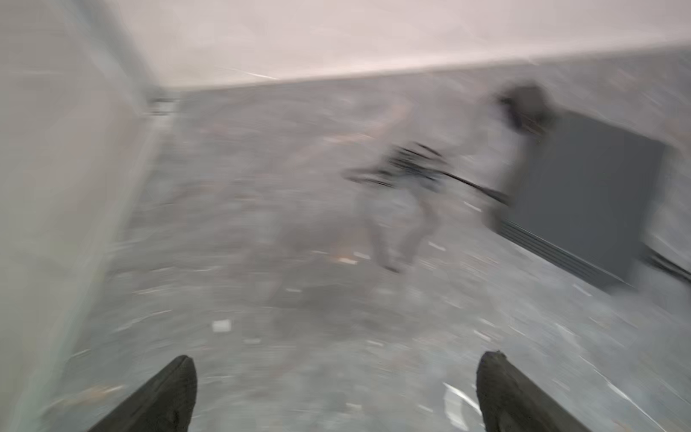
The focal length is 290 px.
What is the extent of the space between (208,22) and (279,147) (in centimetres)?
20.7

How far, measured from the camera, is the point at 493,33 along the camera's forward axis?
401 millimetres

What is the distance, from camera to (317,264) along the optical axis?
27.9cm

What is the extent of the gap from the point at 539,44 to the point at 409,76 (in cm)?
18.4

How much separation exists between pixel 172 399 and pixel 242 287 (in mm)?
200

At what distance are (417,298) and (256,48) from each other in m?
0.394

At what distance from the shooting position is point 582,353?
228mm

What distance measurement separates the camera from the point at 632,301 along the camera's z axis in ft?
0.799

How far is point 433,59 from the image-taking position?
1.353 ft

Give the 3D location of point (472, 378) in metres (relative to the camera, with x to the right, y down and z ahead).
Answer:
(0.096, 0.116, 0.225)

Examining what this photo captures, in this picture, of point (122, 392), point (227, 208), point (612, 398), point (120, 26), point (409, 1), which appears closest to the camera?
point (612, 398)

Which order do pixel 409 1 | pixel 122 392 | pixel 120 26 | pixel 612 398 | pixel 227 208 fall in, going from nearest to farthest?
pixel 612 398, pixel 122 392, pixel 227 208, pixel 409 1, pixel 120 26

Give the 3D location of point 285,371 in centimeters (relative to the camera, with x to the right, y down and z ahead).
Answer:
(-5.0, 12.0, 23.7)

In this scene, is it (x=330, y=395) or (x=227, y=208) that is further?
(x=227, y=208)

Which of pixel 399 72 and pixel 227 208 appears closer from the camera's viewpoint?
pixel 227 208

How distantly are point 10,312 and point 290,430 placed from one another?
12.30 inches

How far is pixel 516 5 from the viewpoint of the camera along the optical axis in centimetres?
37.6

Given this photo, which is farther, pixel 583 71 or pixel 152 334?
pixel 583 71

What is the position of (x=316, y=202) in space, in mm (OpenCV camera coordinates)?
(-32, -14, 314)

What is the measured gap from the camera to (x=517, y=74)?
15.32 inches

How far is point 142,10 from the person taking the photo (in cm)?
38.3

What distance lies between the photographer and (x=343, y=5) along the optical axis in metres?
0.376
